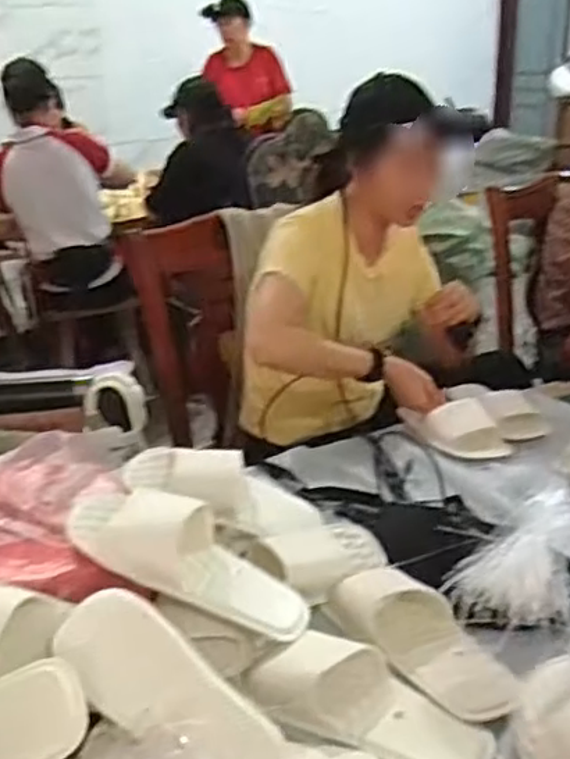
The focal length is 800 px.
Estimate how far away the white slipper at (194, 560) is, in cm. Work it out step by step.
Edges: (71, 508), (309, 608)
True span across the line of sight ≈ 27.1 cm
Span in pixels = sqrt((309 - 71)^2 + (608 - 508)^2) = 258 px
Distance from the camera = focal length * true span / span in pixels = 800 * 27.1 / 258 = 84.0 cm
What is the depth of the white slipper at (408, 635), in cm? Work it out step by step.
Edges: (345, 577), (514, 707)
True span across the line of sight ≈ 22.0 cm
Span in pixels = sqrt((514 - 345)^2 + (707 - 577)^2) = 213 px
Distance from the camera = focal length * true span / span in pixels = 800 * 22.0 / 213 = 82.6 cm
